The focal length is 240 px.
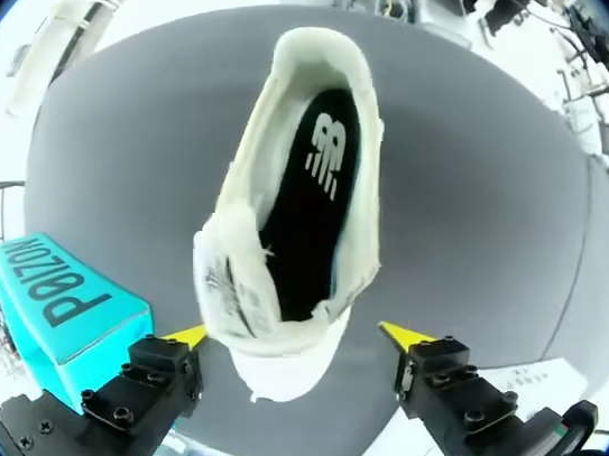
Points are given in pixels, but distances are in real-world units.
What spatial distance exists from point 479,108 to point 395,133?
116 mm

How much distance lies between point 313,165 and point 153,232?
0.640 feet

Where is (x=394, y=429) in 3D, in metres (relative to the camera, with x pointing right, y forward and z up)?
(0.115, 0.201, -0.253)

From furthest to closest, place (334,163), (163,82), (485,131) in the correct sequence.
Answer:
(163,82)
(485,131)
(334,163)

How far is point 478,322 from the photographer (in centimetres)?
20.1

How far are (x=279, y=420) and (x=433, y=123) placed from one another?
0.398 meters

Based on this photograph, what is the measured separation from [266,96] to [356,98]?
0.048 m

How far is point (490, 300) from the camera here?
0.197m

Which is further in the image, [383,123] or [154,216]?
[154,216]

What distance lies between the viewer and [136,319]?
0.677 ft

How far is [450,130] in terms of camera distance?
18.7 centimetres

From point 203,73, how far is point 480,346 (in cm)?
45.5

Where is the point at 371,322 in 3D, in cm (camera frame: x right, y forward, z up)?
(6.7, 21.3, -9.2)

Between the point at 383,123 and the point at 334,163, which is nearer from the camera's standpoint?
the point at 334,163

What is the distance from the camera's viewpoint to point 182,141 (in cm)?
21.4

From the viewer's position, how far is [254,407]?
242 mm

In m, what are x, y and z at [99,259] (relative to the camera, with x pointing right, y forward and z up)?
(-0.297, 0.245, -0.042)

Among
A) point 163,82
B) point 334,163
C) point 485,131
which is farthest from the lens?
point 163,82

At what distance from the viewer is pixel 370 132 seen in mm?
112

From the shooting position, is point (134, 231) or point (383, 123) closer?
point (383, 123)

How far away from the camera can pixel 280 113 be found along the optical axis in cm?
12.9

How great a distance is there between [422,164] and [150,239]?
0.966 ft

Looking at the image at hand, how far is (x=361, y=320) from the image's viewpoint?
0.214 metres
